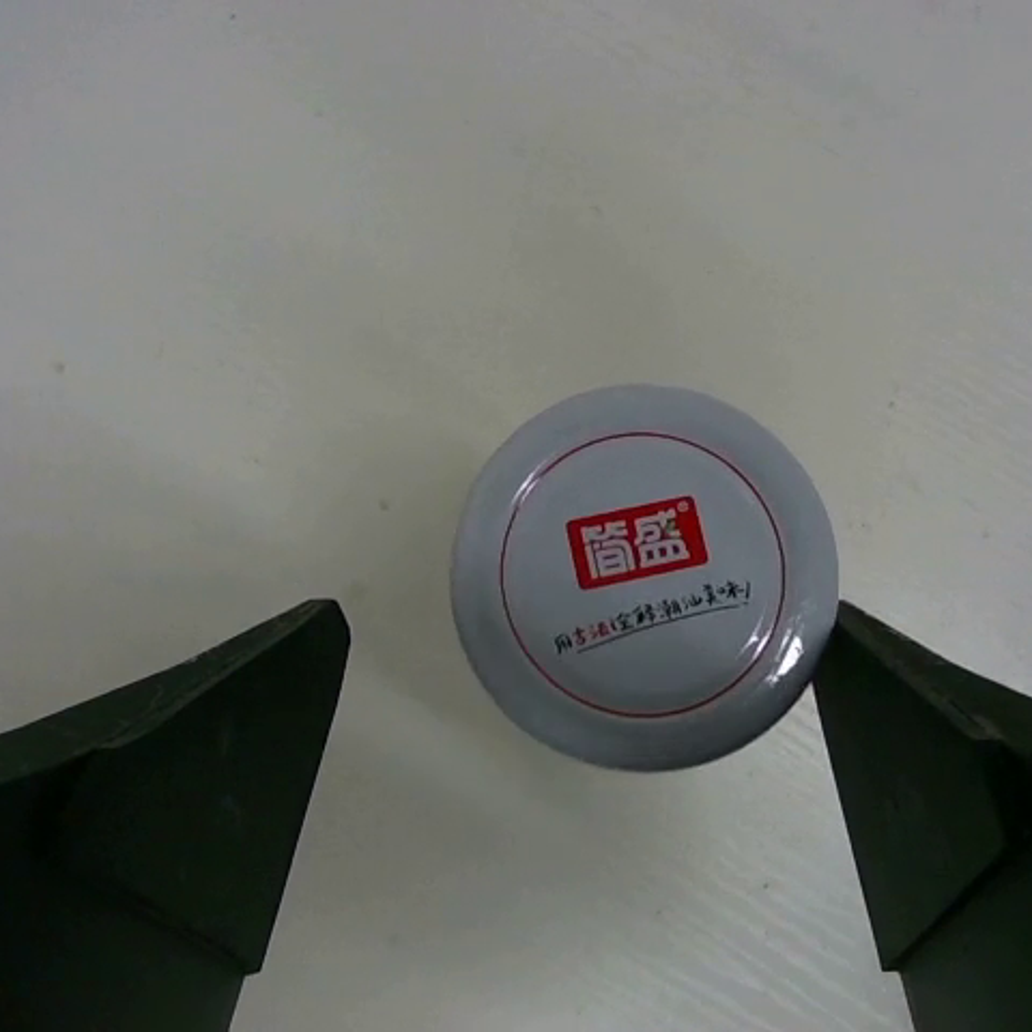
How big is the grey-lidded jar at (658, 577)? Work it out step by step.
True size ≈ 6.1 cm
Endpoints: (452, 577), (837, 577)
Apparent size = 837 - 452 = 385 px
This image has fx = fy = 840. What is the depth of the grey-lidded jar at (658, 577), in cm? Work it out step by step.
Depth = focal length * true size / apparent size = 840 * 6.1 / 385 = 13.3 cm
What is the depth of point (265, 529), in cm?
22.4
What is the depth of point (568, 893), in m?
0.211
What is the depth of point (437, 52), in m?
0.251
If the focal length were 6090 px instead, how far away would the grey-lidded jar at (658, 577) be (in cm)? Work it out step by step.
Depth = focal length * true size / apparent size = 6090 * 6.1 / 385 = 96.5 cm
